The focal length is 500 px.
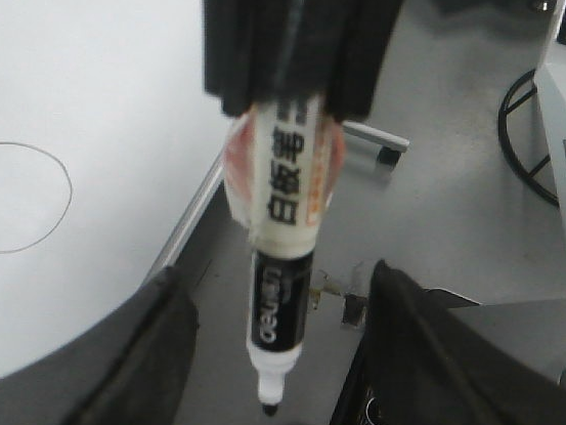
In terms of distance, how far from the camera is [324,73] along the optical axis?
0.233 ft

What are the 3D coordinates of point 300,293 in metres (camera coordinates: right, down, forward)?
(0.004, 0.017, 0.106)

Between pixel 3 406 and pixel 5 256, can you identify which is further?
pixel 5 256

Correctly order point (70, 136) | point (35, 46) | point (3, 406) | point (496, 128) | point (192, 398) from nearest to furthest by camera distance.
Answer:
point (3, 406) < point (35, 46) < point (70, 136) < point (192, 398) < point (496, 128)

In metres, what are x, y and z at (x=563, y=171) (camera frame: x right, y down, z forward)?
(0.253, -0.037, 0.456)

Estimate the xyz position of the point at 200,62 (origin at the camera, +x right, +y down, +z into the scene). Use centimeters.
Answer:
(-7.1, -12.8, 42.6)

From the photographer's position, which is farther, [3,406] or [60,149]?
[60,149]

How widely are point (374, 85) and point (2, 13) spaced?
326 mm

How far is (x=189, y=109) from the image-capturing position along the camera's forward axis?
42.2cm

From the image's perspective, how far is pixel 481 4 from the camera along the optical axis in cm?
161.9

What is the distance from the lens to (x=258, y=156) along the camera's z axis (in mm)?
83

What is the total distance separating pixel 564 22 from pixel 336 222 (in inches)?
33.61

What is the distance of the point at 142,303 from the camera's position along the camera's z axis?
98 millimetres

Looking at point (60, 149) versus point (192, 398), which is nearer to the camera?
point (60, 149)

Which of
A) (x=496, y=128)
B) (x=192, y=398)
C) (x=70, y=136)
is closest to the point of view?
(x=70, y=136)

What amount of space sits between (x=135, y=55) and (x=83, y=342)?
33.7 cm

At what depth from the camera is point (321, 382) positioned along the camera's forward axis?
3.383ft

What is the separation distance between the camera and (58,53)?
1.124 feet

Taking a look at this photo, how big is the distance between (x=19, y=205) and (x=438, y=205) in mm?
1095

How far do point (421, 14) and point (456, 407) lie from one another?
1.73 m

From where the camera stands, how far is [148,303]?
9.8 centimetres

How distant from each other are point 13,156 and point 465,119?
1295 millimetres

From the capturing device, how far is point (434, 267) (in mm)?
1199
